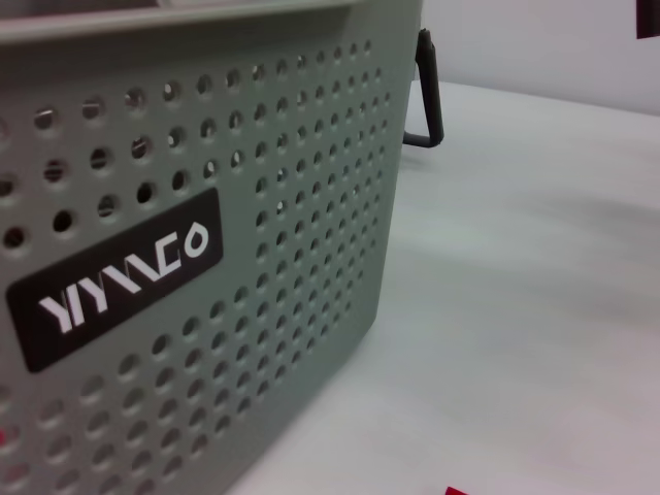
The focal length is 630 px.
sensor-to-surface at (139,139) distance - 131 mm.
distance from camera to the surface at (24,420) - 127 mm.
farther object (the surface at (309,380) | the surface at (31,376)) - The surface at (309,380).
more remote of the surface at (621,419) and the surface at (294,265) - The surface at (621,419).
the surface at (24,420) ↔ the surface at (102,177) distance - 51 mm.
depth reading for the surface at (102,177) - 126 mm.
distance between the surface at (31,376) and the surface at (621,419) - 231 mm.
